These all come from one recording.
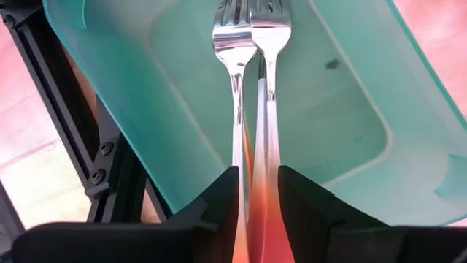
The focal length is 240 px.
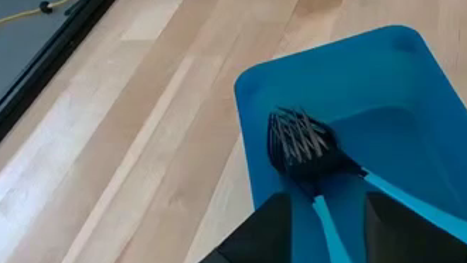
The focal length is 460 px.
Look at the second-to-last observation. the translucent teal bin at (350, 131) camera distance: 15.9 cm.
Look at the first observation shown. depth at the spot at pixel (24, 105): 21.8 cm.
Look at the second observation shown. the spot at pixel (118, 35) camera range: 52.4 cm.
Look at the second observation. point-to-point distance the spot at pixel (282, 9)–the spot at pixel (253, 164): 24.1 cm.
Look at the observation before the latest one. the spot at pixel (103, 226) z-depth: 3.5 cm.
